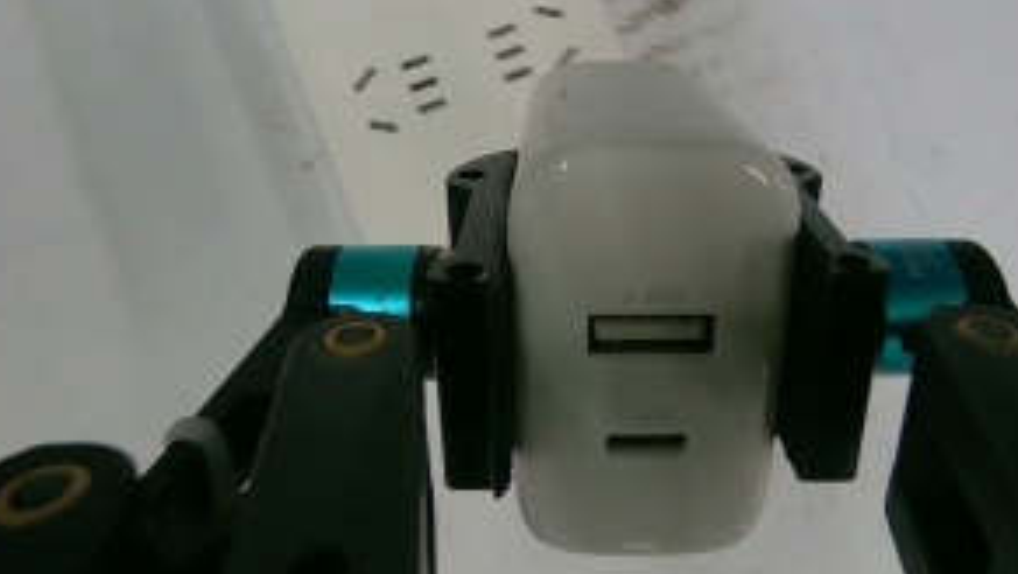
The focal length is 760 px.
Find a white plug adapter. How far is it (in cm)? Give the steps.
Position in the image: (652, 222)
Edges: (515, 308), (785, 308)
Apparent size = 785 − 515 = 270 px
Real size ≈ 3.2 cm
Distance from the camera = focal length × real size / apparent size = 760 × 3.2 / 270 = 9.0 cm
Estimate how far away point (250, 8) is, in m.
0.231
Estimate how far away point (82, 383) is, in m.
0.224
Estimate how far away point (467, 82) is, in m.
0.209
